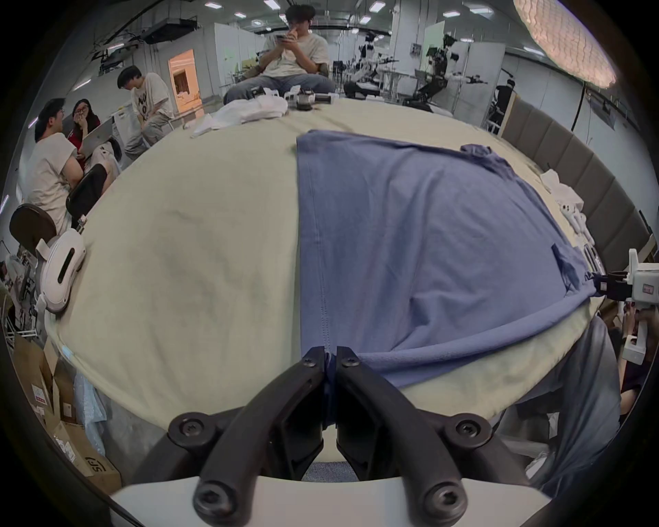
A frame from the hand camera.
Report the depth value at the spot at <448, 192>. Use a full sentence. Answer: The camera depth at the spot at <448, 192> is 0.271 m.
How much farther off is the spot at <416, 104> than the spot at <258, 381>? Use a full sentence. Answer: The spot at <416, 104> is farther from the camera than the spot at <258, 381> by 1.658 m.
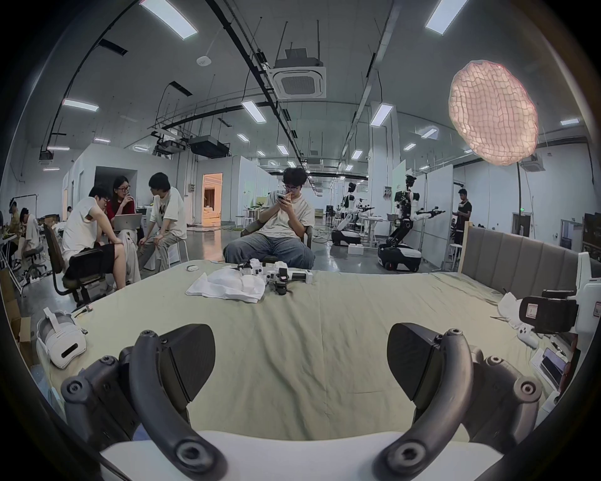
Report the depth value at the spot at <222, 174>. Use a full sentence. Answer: The camera depth at the spot at <222, 174> is 6.579 m.
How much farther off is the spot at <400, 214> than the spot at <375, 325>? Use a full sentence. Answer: The spot at <400, 214> is farther from the camera than the spot at <375, 325> by 2.133 m.
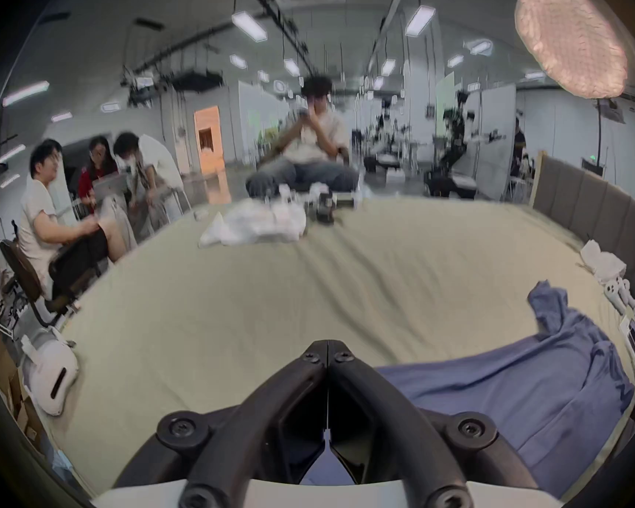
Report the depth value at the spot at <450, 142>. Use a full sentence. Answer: The camera depth at the spot at <450, 142> is 2.066 m.
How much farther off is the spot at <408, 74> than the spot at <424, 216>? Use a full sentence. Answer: The spot at <408, 74> is farther from the camera than the spot at <424, 216> by 3.110 m.
